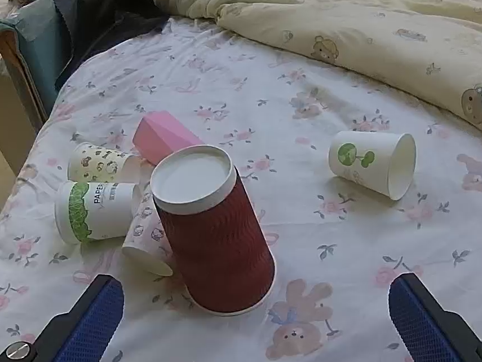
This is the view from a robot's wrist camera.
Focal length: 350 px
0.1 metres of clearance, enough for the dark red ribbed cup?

Yes

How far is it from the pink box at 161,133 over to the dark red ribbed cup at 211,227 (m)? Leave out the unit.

0.214

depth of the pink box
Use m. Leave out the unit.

0.401

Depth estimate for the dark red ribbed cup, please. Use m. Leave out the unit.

0.223

